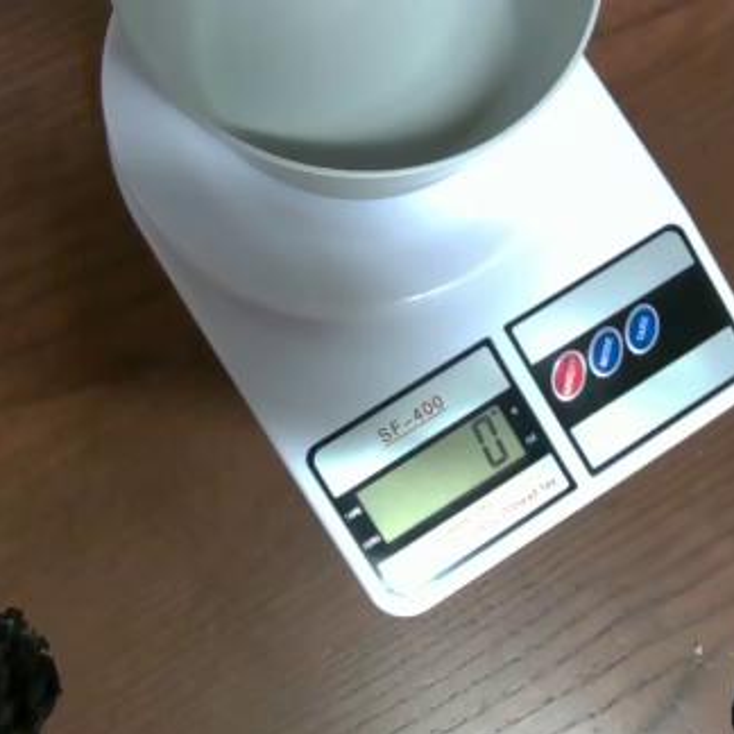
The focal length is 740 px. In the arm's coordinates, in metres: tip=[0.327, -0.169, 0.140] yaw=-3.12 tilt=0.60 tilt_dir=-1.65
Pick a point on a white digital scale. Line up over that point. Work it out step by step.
White digital scale: at (481, 338)
Where the gripper would land: (364, 579)
Gap right in the image: about 0.035 m
Gap up in the image: about 0.074 m
Image right, in the arm's axes = (cos(yaw), sin(yaw)) = (cos(-3.12), sin(-3.12)) = (-1.000, -0.022)
Image up, in the arm's axes = (-sin(yaw), cos(yaw)) = (0.022, -1.000)
Move = gap right * image right + gap up * image up = 0.035 * (-1.000, -0.022) + 0.074 * (0.022, -1.000) = (-0.033, -0.075) m
Target = tip + move = (0.327, -0.169) + (-0.033, -0.075) = (0.294, -0.244) m
Distance to move = sqrt((-0.033)^2 + (-0.075)^2) = 0.082 m
Lined up already (within 0.02 m)? 0.082 >= 0.02, so no
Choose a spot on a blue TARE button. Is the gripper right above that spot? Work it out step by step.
Blue TARE button: at (644, 325)
Where the gripper would land: (364, 579)
Gap right in the image: about 0.088 m
Gap up in the image: about 0.081 m
Image right, in the arm's axes = (cos(yaw), sin(yaw)) = (cos(-3.12), sin(-3.12)) = (-1.000, -0.022)
Image up, in the arm's axes = (-sin(yaw), cos(yaw)) = (0.022, -1.000)
Move = gap right * image right + gap up * image up = 0.088 * (-1.000, -0.022) + 0.081 * (0.022, -1.000) = (-0.086, -0.083) m
Target = tip + move = (0.327, -0.169) + (-0.086, -0.083) = (0.241, -0.252) m
Distance to move = sqrt((-0.086)^2 + (-0.083)^2) = 0.120 m
Lined up (within 0.02 m)? 0.120 >= 0.02, so no
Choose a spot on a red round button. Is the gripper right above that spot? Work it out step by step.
Red round button: at (567, 374)
Where the gripper would land: (364, 579)
Gap right in the image: about 0.062 m
Gap up in the image: about 0.064 m
Image right, in the arm's axes = (cos(yaw), sin(yaw)) = (cos(-3.12), sin(-3.12)) = (-1.000, -0.022)
Image up, in the arm's axes = (-sin(yaw), cos(yaw)) = (0.022, -1.000)
Move = gap right * image right + gap up * image up = 0.062 * (-1.000, -0.022) + 0.064 * (0.022, -1.000) = (-0.061, -0.065) m
Target = tip + move = (0.327, -0.169) + (-0.061, -0.065) = (0.266, -0.234) m
Distance to move = sqrt((-0.061)^2 + (-0.065)^2) = 0.089 m
Lined up (within 0.02 m)? 0.089 >= 0.02, so no
